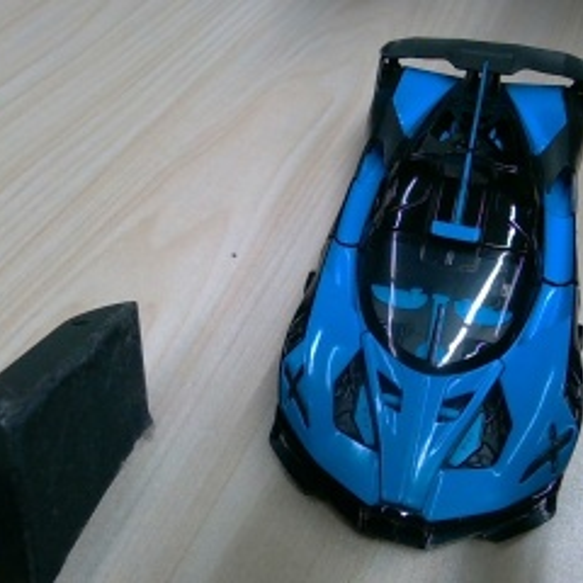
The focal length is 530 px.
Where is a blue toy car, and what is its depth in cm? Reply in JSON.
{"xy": [431, 411], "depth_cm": 11.6}
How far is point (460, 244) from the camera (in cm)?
13.3
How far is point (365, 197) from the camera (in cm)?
14.6
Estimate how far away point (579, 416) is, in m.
0.12
